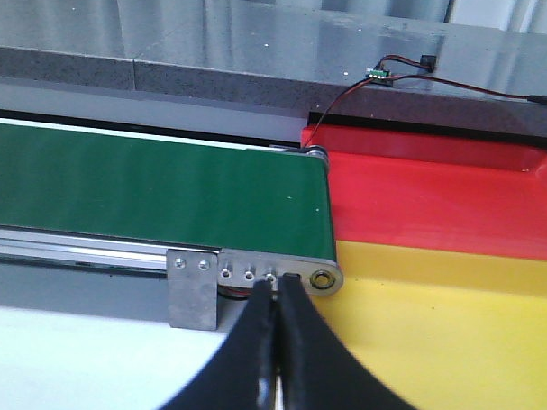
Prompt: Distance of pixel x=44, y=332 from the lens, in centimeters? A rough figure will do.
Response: I'd estimate 31 cm.

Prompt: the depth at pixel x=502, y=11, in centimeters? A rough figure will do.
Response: Depth: 101 cm.

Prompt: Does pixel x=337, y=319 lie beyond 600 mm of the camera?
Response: No

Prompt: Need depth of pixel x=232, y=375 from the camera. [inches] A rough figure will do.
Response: I'd say 3 in.

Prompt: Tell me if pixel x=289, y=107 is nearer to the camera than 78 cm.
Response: Yes

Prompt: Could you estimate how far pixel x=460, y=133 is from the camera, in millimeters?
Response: It's 576 mm away.

